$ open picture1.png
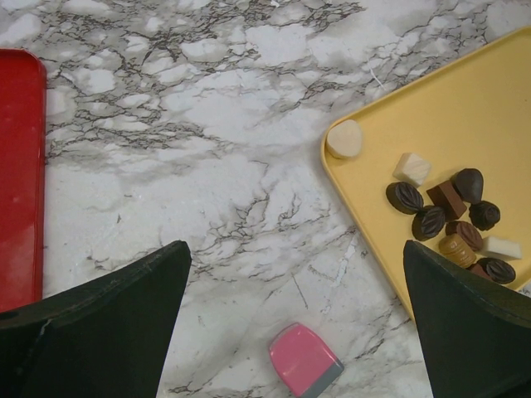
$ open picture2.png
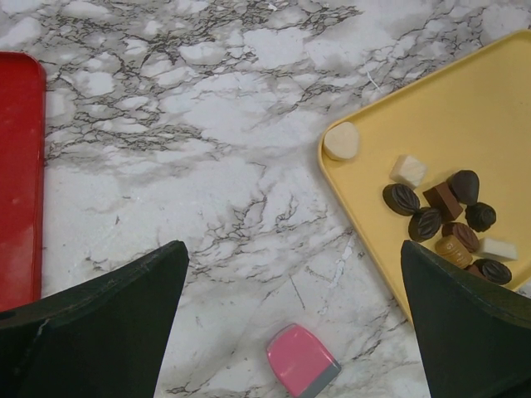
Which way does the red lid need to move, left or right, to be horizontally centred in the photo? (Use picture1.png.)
Right
